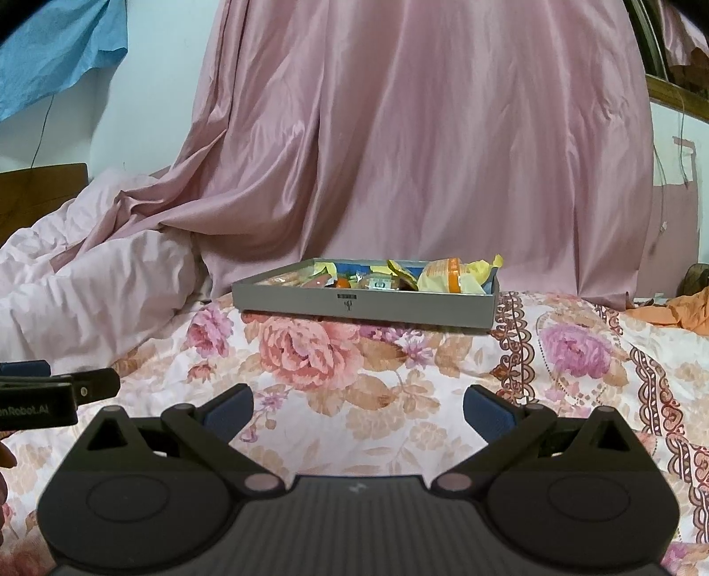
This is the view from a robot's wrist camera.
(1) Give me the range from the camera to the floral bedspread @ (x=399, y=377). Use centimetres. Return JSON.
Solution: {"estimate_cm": 36.8}
